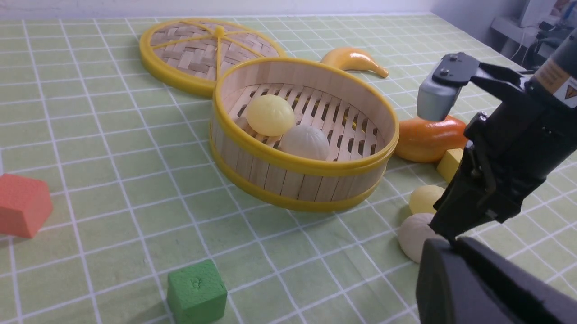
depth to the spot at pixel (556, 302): 0.085 m.
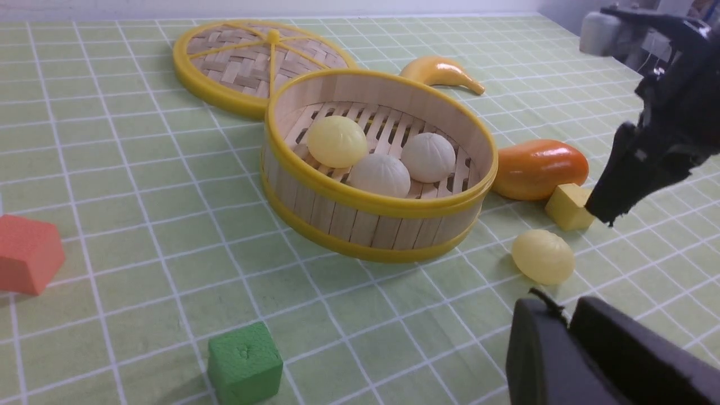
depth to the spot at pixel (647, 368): 0.089 m.
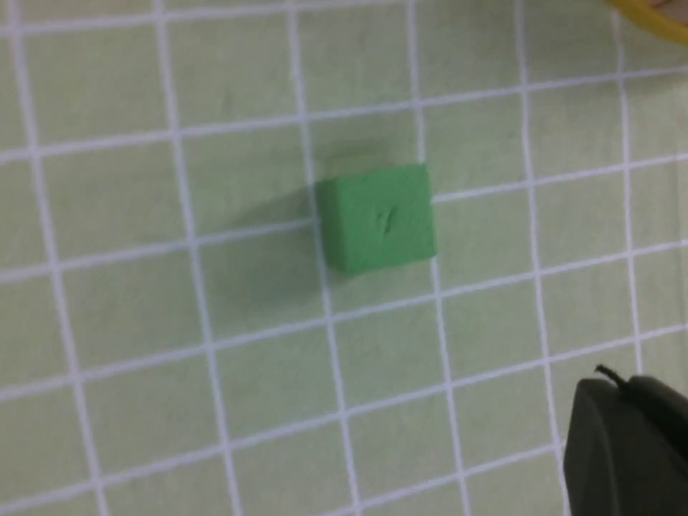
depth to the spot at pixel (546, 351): 0.286 m.
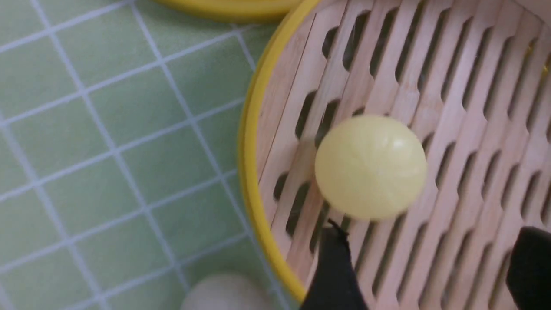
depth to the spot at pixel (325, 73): 0.213 m.
